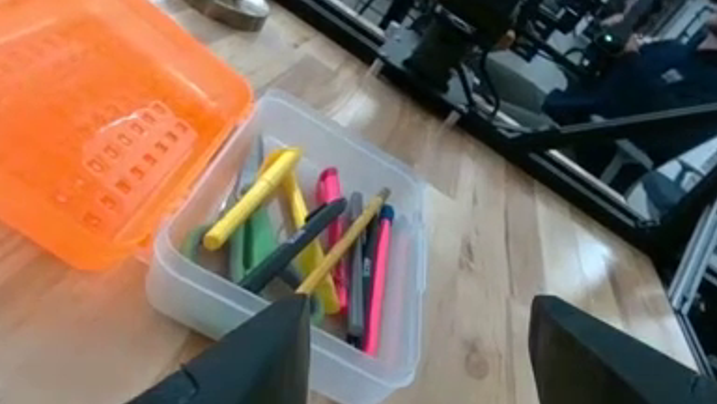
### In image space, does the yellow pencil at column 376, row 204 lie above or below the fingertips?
Above.

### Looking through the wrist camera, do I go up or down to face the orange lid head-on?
Up.

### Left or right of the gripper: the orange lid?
Left.

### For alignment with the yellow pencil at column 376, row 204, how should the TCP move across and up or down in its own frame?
Left: 0.010 metres / down: 0.075 metres.

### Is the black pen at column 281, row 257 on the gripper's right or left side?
Left.

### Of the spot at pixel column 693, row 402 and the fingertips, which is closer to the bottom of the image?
The spot at pixel column 693, row 402.

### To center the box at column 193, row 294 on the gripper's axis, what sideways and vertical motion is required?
Left: 0.086 metres / down: 0.059 metres.

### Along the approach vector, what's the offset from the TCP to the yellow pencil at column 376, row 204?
Roughly 0.298 metres.

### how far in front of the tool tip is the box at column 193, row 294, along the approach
Roughly 0.130 metres.

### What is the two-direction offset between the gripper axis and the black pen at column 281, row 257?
Left: 0.059 metres / down: 0.069 metres.

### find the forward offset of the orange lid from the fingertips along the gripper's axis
Roughly 0.242 metres.

